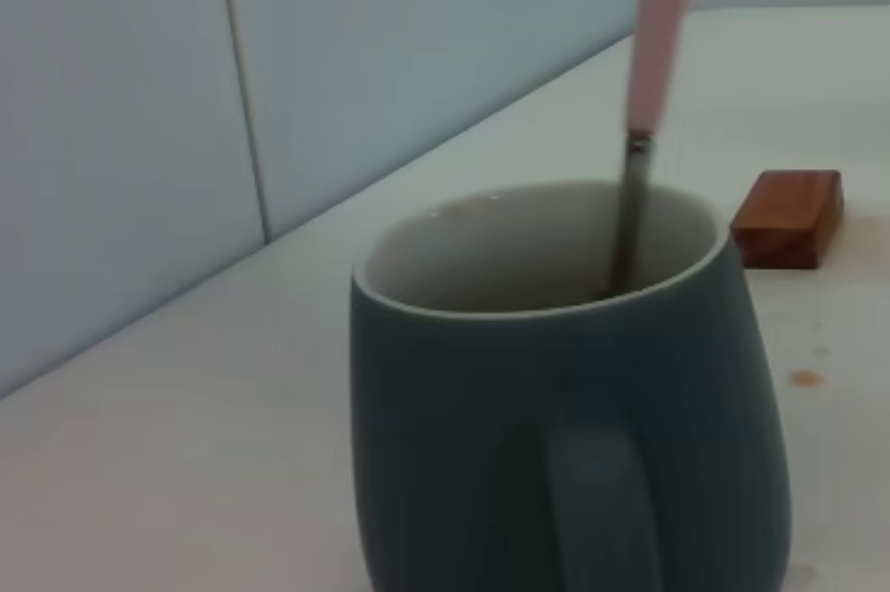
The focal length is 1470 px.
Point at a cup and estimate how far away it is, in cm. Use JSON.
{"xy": [571, 479], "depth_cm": 24.8}
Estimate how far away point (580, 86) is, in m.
0.768
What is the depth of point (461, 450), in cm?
27.5
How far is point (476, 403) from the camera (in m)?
0.271
